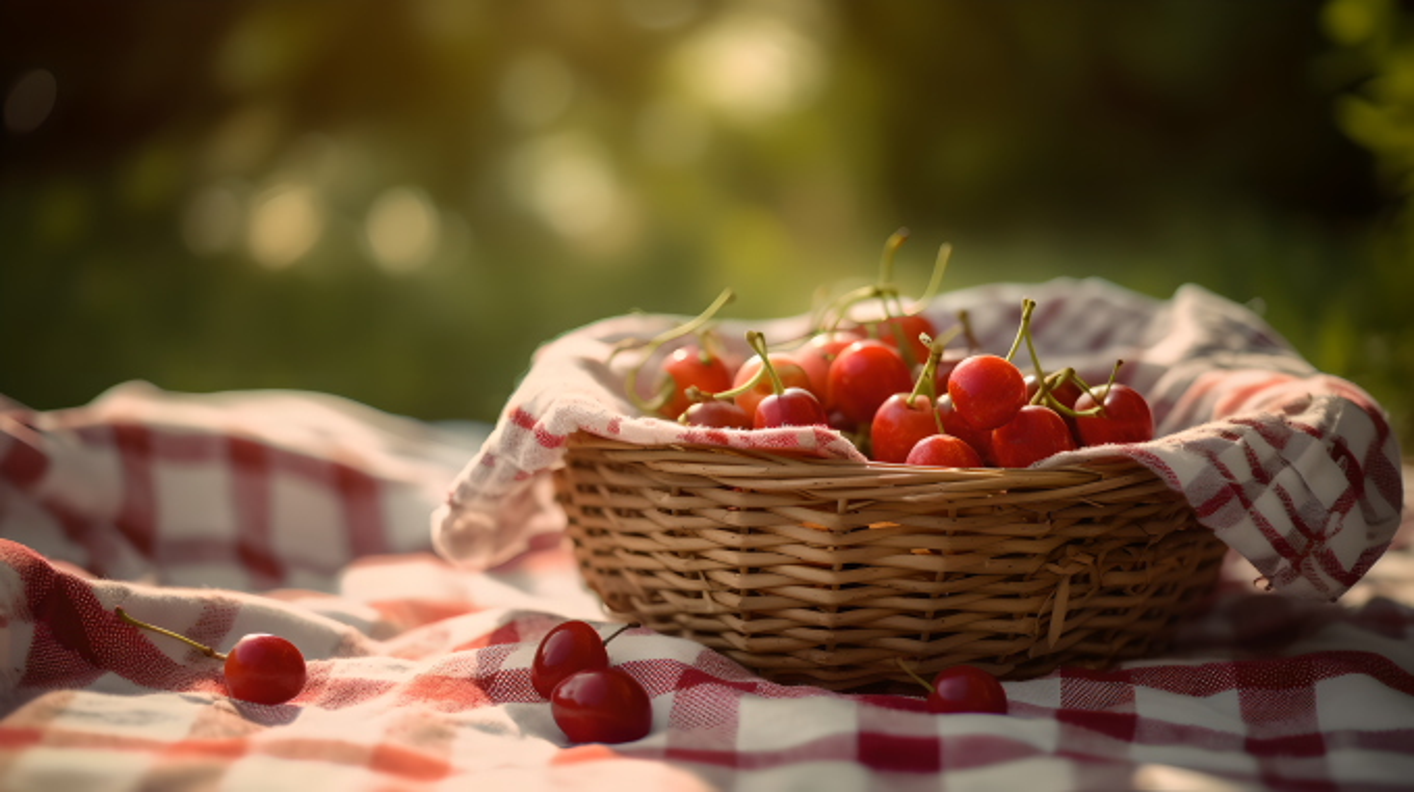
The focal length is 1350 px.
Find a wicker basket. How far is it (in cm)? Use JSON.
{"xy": [886, 560], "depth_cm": 31.9}
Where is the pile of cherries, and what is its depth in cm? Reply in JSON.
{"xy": [895, 387], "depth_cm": 37.6}
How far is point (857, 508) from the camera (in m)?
0.318
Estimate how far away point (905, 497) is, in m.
0.312
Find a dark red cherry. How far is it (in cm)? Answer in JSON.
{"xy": [601, 707], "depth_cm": 30.9}
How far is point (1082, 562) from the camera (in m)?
0.324
